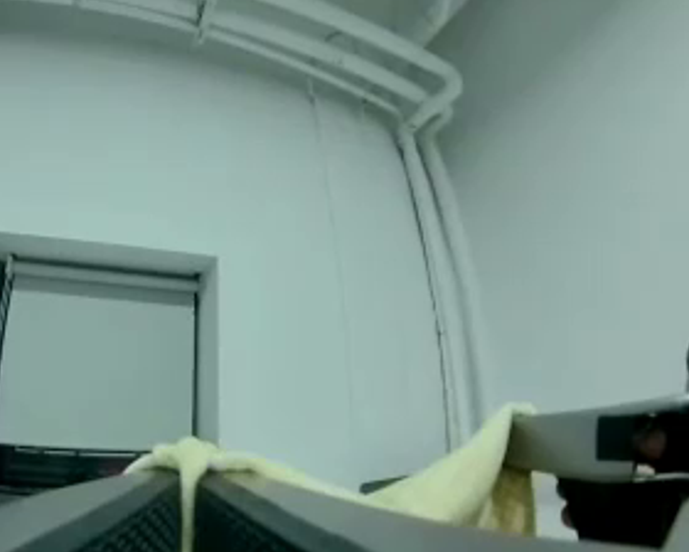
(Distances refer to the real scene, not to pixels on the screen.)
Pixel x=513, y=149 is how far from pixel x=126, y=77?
187 cm.

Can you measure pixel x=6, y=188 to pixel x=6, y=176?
5 cm.

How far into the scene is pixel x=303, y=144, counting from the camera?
169 cm.

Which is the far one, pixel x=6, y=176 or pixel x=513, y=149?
Pixel x=513, y=149.

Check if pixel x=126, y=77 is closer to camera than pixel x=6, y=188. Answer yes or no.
No.

